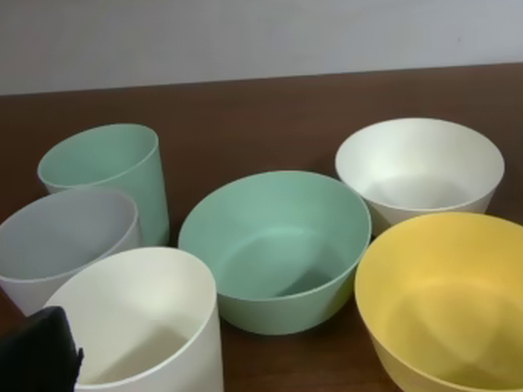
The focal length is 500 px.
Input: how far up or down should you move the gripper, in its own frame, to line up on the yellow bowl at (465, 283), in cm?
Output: down: 13.9 centimeters
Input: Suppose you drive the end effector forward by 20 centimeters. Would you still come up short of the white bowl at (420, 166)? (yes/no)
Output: yes
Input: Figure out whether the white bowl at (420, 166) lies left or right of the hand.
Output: right
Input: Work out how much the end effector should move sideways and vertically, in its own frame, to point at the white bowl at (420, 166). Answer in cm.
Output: right: 8.5 centimeters and down: 12.0 centimeters
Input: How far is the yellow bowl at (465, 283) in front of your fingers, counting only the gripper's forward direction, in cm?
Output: about 17.6 centimeters
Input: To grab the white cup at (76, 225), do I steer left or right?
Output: left
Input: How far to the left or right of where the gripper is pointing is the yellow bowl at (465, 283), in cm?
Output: right: 9.3 centimeters
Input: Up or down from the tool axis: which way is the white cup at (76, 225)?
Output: down
